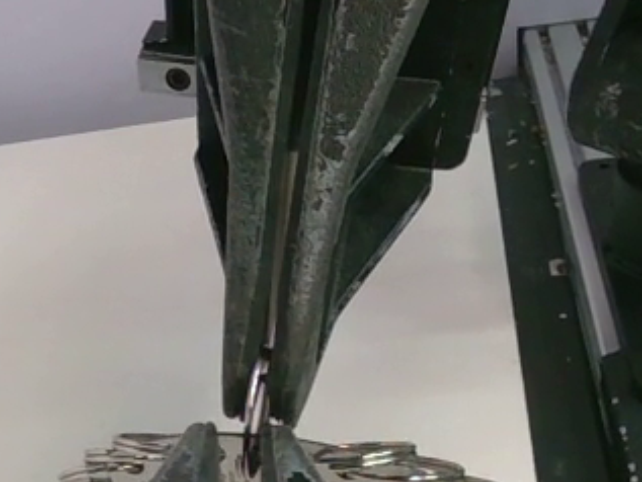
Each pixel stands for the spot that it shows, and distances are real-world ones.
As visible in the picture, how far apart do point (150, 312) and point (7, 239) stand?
16.7cm

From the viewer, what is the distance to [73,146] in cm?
74.2

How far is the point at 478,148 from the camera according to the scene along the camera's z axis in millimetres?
634

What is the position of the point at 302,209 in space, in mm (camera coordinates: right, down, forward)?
(-3, -5, 144)

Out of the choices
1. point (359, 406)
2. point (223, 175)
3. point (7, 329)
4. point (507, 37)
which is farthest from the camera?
point (507, 37)

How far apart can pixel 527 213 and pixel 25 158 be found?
1.386ft

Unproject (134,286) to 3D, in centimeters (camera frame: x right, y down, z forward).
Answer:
(-12.4, 3.0, 56.9)

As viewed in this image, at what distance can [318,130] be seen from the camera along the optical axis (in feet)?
0.477

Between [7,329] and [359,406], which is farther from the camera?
[7,329]

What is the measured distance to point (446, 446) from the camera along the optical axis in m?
0.423

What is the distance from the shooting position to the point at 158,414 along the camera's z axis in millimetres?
473

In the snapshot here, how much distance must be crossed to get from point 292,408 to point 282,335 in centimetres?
1.3

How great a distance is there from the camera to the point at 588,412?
0.442 m

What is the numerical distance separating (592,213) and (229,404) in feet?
1.411

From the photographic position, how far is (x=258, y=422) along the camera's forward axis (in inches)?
5.82

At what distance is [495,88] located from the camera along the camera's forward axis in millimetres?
702

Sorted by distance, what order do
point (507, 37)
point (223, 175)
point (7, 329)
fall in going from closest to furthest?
point (223, 175) < point (7, 329) < point (507, 37)

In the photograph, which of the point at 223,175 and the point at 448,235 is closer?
the point at 223,175

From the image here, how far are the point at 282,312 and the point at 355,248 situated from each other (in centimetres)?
3.7

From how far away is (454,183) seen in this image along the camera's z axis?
1.985 ft

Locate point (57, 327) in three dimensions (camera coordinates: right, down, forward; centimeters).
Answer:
(-17.0, 5.5, 54.9)

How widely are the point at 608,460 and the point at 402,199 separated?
27.7 centimetres

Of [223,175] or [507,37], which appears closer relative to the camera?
[223,175]
